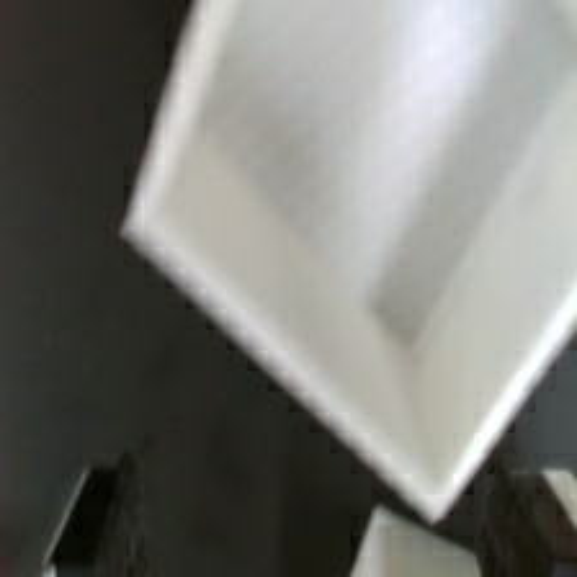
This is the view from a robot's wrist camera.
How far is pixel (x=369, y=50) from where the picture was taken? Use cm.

12.9 centimeters.

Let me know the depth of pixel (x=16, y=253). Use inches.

6.0 inches.

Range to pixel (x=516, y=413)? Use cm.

17.0 centimeters.

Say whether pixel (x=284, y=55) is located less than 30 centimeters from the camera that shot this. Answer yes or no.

Yes.

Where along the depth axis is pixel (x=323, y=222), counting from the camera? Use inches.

5.8 inches.

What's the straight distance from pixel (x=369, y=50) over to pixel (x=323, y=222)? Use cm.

3.6 centimeters.

